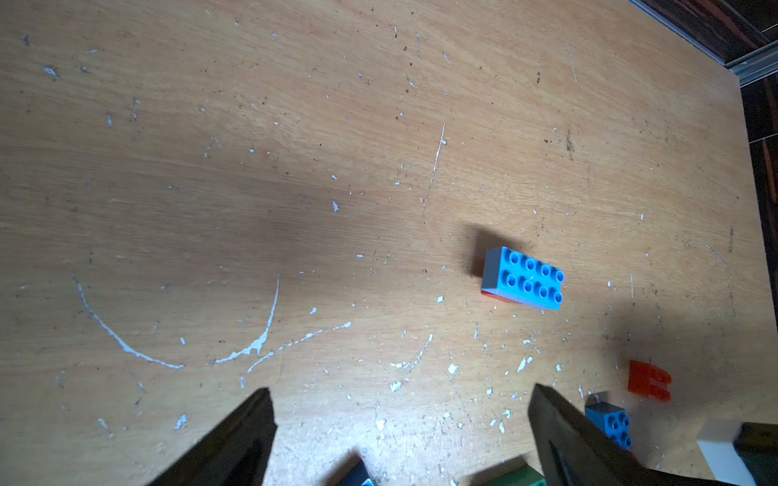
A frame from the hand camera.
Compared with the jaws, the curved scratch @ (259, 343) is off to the left.
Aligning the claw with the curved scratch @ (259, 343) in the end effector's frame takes 8.8 cm left and 4.3 cm down.
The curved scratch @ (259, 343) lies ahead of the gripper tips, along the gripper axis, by 6.7 cm.
